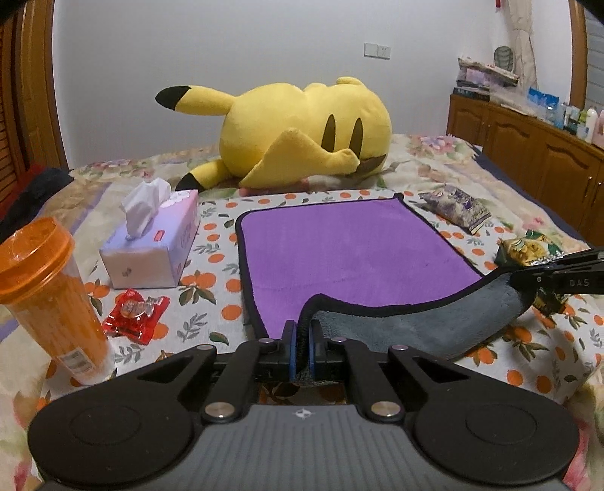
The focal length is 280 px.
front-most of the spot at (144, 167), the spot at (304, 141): The spot at (304, 141)
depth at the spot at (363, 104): 53 centimeters
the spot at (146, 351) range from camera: 22 centimeters
